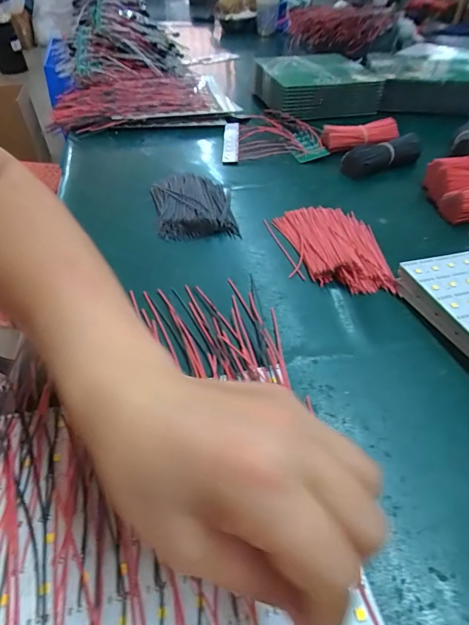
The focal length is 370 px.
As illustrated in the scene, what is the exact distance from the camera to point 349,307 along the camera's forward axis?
1.131 feet

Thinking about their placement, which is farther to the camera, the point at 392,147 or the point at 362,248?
the point at 392,147

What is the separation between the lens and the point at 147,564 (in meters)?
0.202

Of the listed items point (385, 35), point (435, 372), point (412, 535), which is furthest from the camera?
point (385, 35)

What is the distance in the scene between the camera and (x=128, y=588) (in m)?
0.194

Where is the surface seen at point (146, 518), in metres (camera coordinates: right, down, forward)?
(-0.033, 0.077, 0.138)

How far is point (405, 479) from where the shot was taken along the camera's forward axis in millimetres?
236

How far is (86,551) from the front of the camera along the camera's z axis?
8.04 inches

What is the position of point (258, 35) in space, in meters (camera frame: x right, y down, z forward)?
(0.087, -1.021, 1.356)

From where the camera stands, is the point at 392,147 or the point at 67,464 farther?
the point at 392,147

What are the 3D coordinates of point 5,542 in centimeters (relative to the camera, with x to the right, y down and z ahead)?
(-12.8, 12.8, 20.6)

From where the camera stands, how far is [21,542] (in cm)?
20.6

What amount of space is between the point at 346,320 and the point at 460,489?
15.0 centimetres

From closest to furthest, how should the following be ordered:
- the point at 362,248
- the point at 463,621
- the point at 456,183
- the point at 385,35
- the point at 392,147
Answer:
the point at 463,621, the point at 362,248, the point at 456,183, the point at 392,147, the point at 385,35

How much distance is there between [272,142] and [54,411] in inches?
20.67

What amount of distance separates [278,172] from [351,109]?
276 mm

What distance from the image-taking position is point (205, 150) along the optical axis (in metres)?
0.608

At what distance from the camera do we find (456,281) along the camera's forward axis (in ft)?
1.106

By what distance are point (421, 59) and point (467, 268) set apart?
26.34 inches

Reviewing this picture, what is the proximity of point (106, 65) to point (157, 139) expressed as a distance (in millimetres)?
328

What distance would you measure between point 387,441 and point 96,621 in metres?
0.199

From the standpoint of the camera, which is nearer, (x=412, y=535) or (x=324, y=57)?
(x=412, y=535)

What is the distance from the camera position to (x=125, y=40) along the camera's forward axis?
2.620 feet
